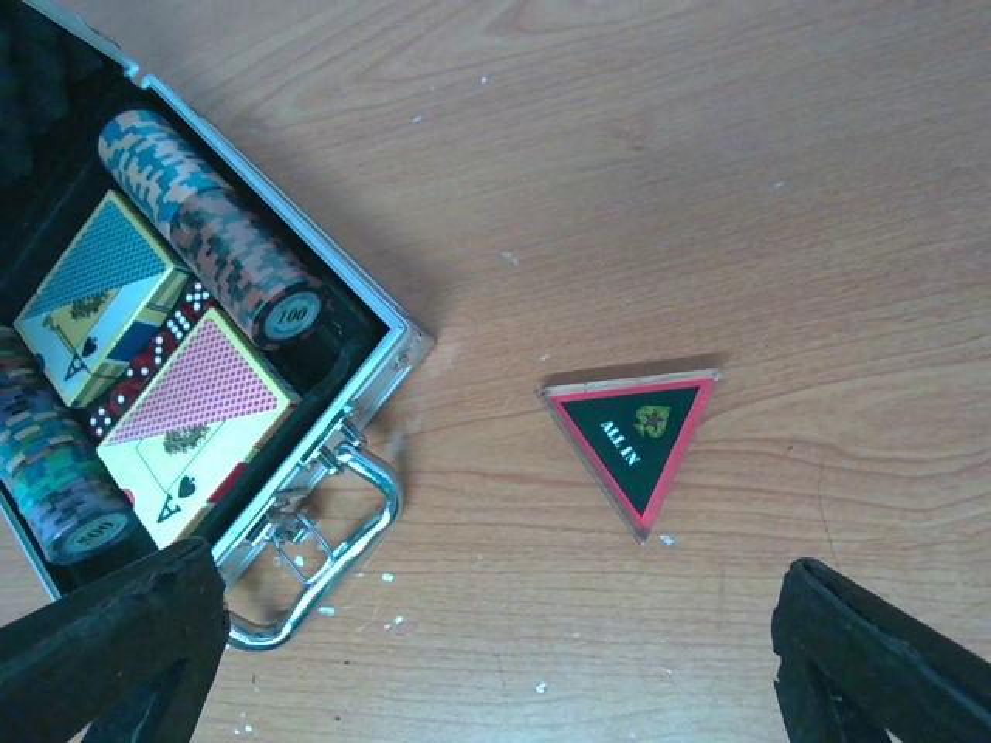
The side of the gripper that the dark triangle token at 627,426 is on is the right.
Ignoring sideways offset, the dark triangle token at 627,426 is ahead of the fingertips along the gripper's pointing direction by 12.2 centimetres.
